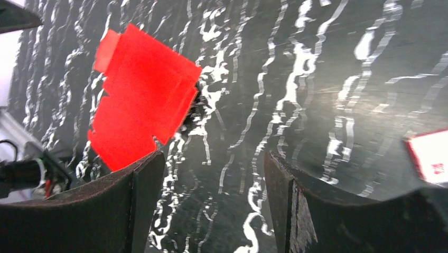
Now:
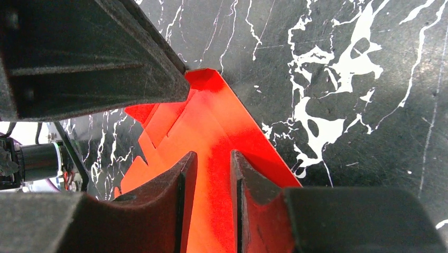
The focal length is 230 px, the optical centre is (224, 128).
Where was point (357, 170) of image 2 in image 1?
[226, 108]
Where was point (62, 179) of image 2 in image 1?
[43, 189]
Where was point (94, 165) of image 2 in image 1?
[80, 164]
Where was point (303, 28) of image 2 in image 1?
[201, 59]
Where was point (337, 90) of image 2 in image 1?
[215, 80]
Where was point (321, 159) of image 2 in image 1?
[214, 108]
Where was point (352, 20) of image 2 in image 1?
[216, 55]
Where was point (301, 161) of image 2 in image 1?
[207, 111]
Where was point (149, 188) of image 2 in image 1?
on the gripper
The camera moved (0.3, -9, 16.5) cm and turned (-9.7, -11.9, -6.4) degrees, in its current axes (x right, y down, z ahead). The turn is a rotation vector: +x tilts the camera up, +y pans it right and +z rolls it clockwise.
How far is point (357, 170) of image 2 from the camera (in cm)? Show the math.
Same point in image 1: (226, 108)
Lens distortion: small
Corrected for the turn = (226, 108) rotated by (9.7, 11.9, 6.4) degrees = (280, 70)
Parallax in y = 70 - 170 = -100 px
Pixels from centre = 70 - 128 = -58 px
Depth = (focal length * move down - pixels from centre * move ahead) / parallax = (230 * (-9) - (-58) * 16.5) / (-100) = (-2070 - (-957)) / (-100) = -1113 / (-100) = 11.1 cm
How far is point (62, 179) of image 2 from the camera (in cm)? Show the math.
Same point in image 1: (43, 189)
Lens distortion: small
Corrected for the turn = (43, 189) rotated by (9.7, 11.9, 6.4) degrees = (110, 129)
Parallax in y = 129 - 179 = -50 px
Pixels from centre = 129 - 128 = 1 px
Depth = (focal length * move down - pixels from centre * move ahead) / parallax = (230 * (-9) - 1 * 16.5) / (-50) = (-2070 - 16.5) / (-50) = -2086.5 / (-50) = 41.7 cm
